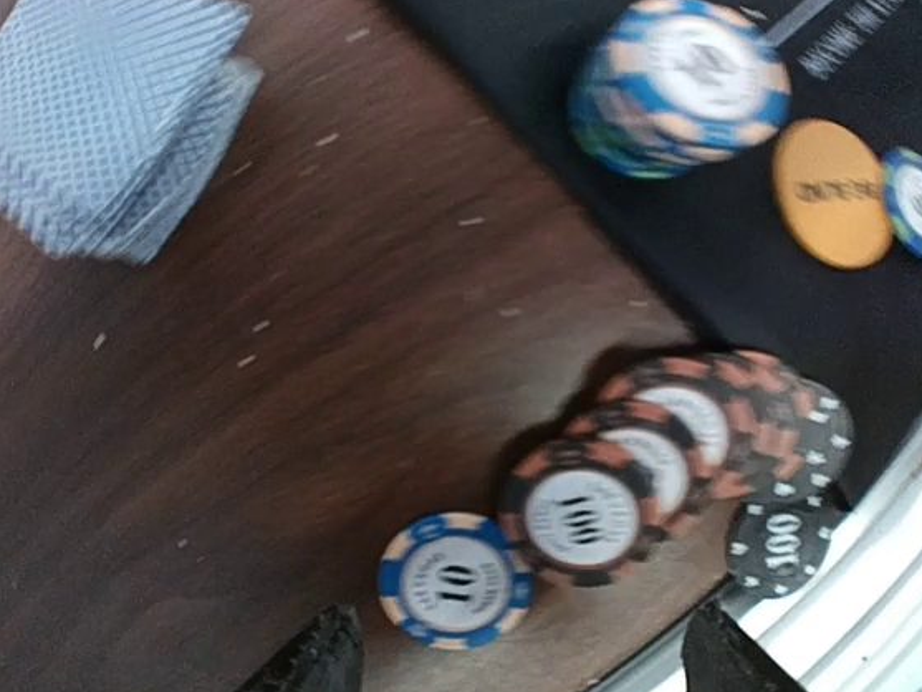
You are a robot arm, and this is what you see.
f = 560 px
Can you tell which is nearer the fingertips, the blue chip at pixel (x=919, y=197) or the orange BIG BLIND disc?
the orange BIG BLIND disc

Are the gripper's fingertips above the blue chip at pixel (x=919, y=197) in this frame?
no

